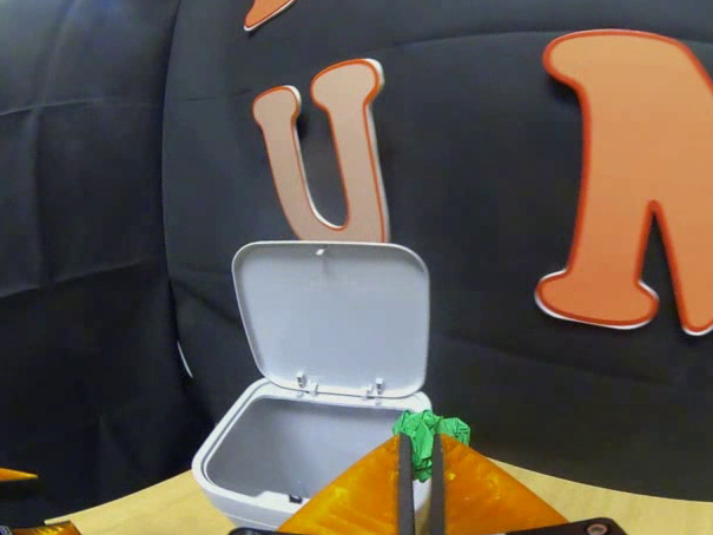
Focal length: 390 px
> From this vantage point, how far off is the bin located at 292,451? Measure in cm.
Approximately 47.0 cm.
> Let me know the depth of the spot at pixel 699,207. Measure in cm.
Approximately 20.7 cm.
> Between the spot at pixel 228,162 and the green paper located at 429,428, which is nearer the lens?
The green paper located at 429,428.
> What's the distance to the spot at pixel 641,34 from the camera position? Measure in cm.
Approximately 17.9 cm.
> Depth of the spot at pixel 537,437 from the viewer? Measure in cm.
Approximately 43.3 cm.
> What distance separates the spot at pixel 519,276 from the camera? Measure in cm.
Approximately 35.8 cm.
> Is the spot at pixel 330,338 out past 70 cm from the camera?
No.
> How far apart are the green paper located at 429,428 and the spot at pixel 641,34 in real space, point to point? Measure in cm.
Approximately 34.6 cm.
